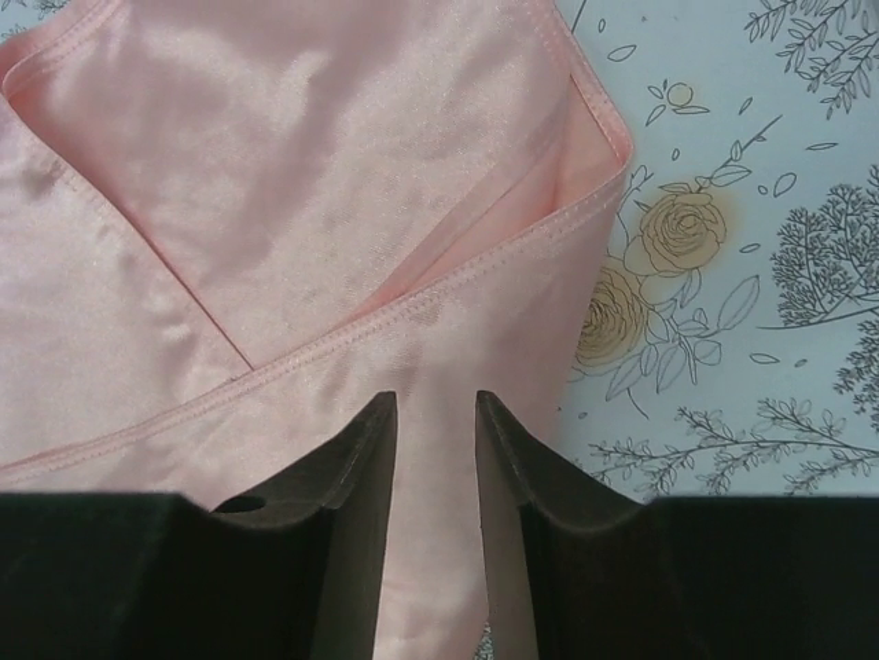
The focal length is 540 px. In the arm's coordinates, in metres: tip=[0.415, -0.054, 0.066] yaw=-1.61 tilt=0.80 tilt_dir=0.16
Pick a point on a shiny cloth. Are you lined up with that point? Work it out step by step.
Shiny cloth: at (282, 209)
Where the gripper would land if it went straight down: (461, 378)
Gap right in the image ≈ -0.069 m
Gap up in the image ≈ 0.061 m
Image right, in the arm's axes = (cos(yaw), sin(yaw)) = (cos(-1.61), sin(-1.61)) = (-0.039, -0.999)
Image up, in the arm's axes = (-sin(yaw), cos(yaw)) = (0.999, -0.039)
Move = gap right × image right + gap up × image up = -0.069 × (-0.039, -0.999) + 0.061 × (0.999, -0.039) = (0.064, 0.067) m
New position = tip + move = (0.415, -0.054) + (0.064, 0.067) = (0.479, 0.013) m
Distance to move = √(0.064² + 0.067²) = 0.093 m
Lined up (within 0.02 m)? 0.093 ≥ 0.02, so no
